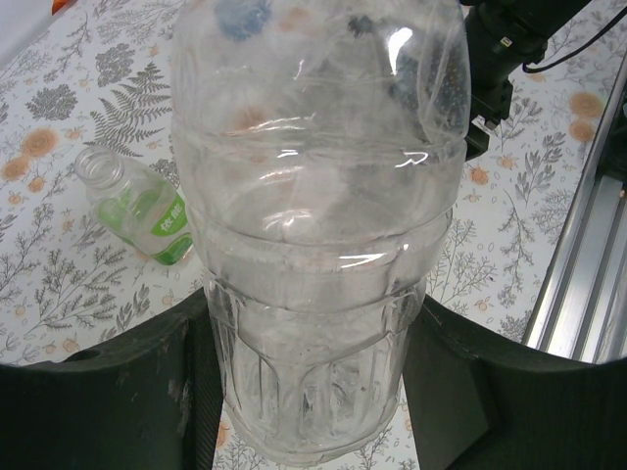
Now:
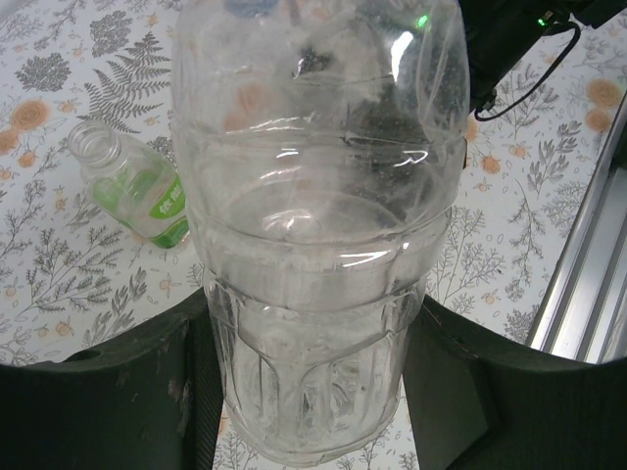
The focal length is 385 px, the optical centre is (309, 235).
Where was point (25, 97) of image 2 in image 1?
[35, 126]
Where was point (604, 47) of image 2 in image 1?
[585, 62]
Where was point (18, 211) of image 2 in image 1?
[27, 234]
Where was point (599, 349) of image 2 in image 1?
[592, 351]
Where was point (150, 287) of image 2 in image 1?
[153, 303]
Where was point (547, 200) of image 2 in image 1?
[535, 208]
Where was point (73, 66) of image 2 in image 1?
[80, 95]
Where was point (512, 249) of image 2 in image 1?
[503, 256]
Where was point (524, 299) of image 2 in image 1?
[516, 305]
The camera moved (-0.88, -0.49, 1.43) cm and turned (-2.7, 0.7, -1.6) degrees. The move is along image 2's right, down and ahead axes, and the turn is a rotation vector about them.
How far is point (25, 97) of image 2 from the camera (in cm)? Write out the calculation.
In image 1: (35, 126)
Lens distortion: small
Without the rotation = (35, 126) rotated by (2.7, -0.7, 1.6) degrees = (27, 97)
Parallax in x = 27 - 25 = 2 px, too small to triangulate
Depth by eye ≈ 44.0 cm
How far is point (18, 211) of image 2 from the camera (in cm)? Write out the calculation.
In image 1: (27, 234)
Lens distortion: small
Without the rotation = (27, 234) rotated by (2.7, -0.7, 1.6) degrees = (20, 208)
Parallax in y = 208 - 211 = -3 px, too small to triangulate
Depth by eye ≈ 39.5 cm
